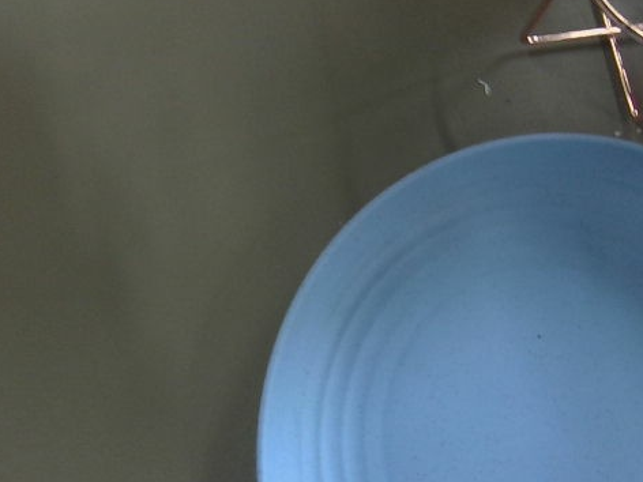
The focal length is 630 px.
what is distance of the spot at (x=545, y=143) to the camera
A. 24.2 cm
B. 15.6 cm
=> A
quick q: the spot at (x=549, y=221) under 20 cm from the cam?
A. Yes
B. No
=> B
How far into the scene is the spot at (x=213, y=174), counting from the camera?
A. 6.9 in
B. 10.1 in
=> B
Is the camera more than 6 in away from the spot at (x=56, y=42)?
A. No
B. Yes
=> B
